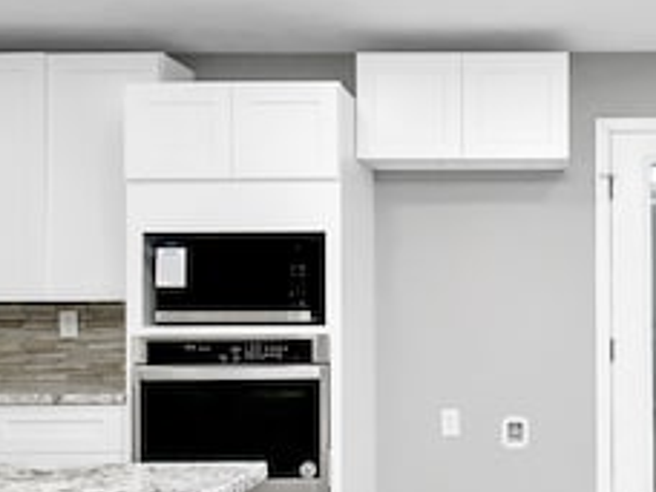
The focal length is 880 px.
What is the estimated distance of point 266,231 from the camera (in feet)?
11.3

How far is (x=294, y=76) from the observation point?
4101mm

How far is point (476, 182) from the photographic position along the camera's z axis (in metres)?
3.87

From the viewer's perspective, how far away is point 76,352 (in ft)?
13.8

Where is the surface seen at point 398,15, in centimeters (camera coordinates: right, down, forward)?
(29, -88, 347)

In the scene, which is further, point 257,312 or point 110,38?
point 110,38

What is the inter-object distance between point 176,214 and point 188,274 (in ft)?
0.75

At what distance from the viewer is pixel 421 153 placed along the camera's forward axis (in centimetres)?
363

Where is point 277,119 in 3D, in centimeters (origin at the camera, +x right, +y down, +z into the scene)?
(-16, -46, 344)

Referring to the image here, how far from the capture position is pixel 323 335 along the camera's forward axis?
338 centimetres

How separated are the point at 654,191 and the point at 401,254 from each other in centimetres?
116

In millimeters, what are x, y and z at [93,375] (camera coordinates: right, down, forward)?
(-970, 573, 4170)

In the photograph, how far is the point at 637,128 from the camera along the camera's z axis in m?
3.72

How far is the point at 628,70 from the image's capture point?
148 inches

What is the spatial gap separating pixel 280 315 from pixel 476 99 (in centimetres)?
117

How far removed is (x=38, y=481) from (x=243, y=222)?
174 cm

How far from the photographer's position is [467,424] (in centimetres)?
382

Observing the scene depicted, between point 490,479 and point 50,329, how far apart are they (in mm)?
2038

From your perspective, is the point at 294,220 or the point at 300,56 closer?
the point at 294,220

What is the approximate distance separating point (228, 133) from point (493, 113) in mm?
1030
